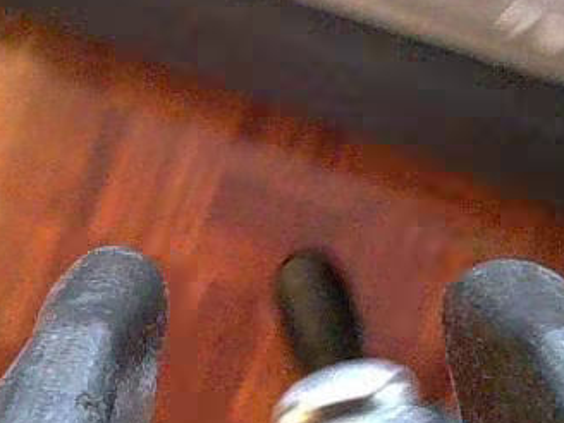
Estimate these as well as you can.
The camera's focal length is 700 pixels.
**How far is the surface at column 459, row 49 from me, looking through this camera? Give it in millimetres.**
426 millimetres

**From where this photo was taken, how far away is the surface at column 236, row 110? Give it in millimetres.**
688 millimetres

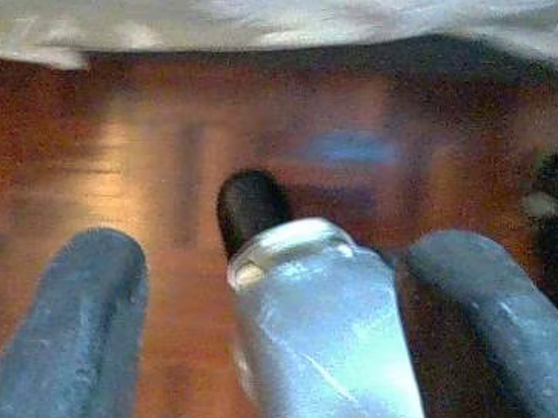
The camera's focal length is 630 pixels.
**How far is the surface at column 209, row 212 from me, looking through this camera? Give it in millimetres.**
646 millimetres

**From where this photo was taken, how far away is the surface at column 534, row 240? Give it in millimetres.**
655 millimetres

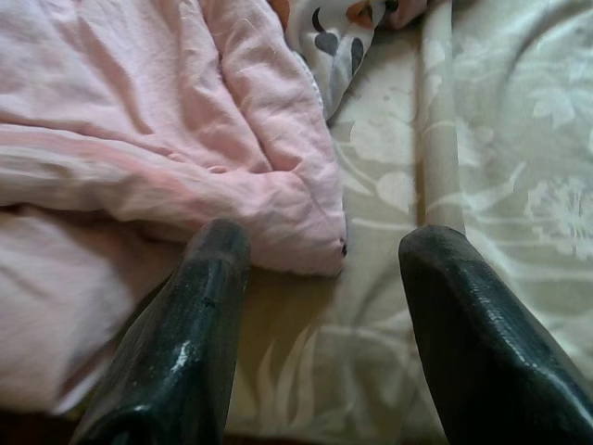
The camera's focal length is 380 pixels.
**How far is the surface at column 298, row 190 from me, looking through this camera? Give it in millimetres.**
180 millimetres

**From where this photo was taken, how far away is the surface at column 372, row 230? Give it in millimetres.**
218 millimetres

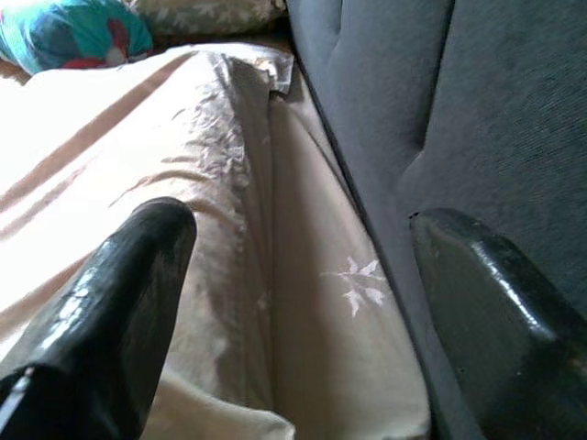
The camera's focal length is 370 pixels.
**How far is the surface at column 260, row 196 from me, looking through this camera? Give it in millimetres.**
436 millimetres

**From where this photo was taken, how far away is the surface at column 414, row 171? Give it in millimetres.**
287 millimetres

